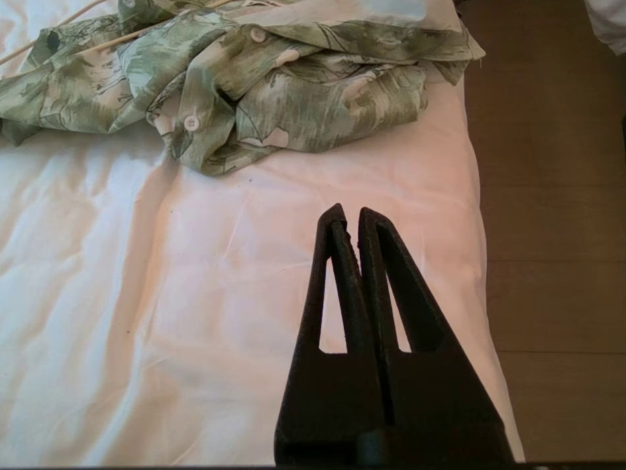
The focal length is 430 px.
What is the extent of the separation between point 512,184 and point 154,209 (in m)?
0.952

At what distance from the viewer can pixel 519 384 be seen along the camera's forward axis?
837 mm

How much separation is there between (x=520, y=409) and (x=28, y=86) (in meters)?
0.925

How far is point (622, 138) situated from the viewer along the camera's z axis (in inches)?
43.15

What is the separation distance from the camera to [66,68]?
15.52 inches

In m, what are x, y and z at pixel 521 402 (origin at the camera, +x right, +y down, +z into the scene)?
(0.412, 0.332, 0.821)

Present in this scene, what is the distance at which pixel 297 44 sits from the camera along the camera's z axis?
1.158ft

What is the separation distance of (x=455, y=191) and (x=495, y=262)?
2.270 ft

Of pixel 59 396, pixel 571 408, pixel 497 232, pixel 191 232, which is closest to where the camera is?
pixel 59 396

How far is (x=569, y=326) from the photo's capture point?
878mm

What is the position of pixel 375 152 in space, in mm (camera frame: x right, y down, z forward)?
(55, -72, 370)

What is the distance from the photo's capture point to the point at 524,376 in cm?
84.3

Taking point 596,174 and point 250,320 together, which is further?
point 596,174

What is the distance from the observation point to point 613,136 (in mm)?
1101

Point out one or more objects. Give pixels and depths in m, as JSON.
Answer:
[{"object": "shirt", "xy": [228, 83], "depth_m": 0.338}]

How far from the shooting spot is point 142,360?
29.7 cm

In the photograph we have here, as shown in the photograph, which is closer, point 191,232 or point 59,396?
point 59,396

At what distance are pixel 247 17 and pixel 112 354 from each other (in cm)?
29.0
